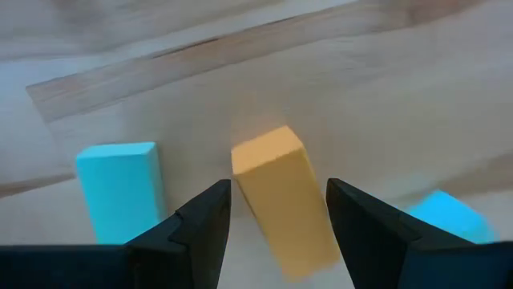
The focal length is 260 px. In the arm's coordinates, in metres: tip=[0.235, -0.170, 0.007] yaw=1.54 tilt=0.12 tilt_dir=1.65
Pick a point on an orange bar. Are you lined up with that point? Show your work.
Orange bar: at (280, 193)
Spot straight below the gripper: (282, 191)
Error right in the image ≈ -0.002 m
Error up in the image ≈ 0.004 m
Image right, in the arm's axes = (cos(yaw), sin(yaw)) = (cos(1.54), sin(1.54)) = (0.031, 1.000)
Image up, in the arm's axes = (-sin(yaw), cos(yaw)) = (-1.000, 0.031)
Move = error right * image right + error up * image up = -0.002 * (0.031, 1.000) + 0.004 * (-1.000, 0.031) = (-0.004, -0.002) m
Target = tip + move = (0.235, -0.170) + (-0.004, -0.002) = (0.231, -0.172) m
Length of the move = sqrt((-0.004)^2 + (-0.002)^2) = 0.004 m
Lined up (within 0.02 m)? 0.004 < 0.02, so yes
